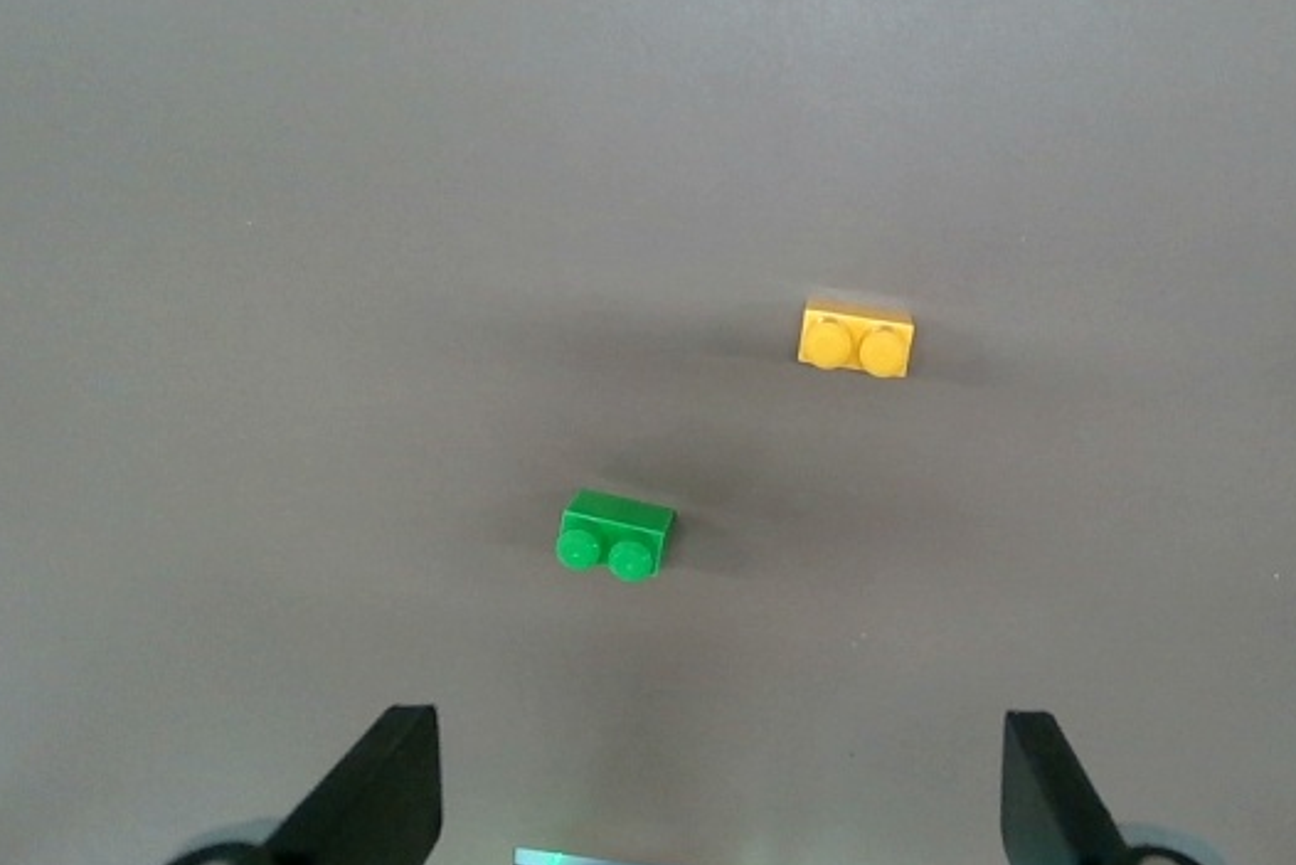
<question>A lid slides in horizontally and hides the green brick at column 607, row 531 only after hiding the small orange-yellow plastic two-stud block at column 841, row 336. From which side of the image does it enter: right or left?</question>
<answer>right</answer>
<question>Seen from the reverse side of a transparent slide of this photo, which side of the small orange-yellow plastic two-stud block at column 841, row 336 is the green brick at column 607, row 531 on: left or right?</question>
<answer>right</answer>
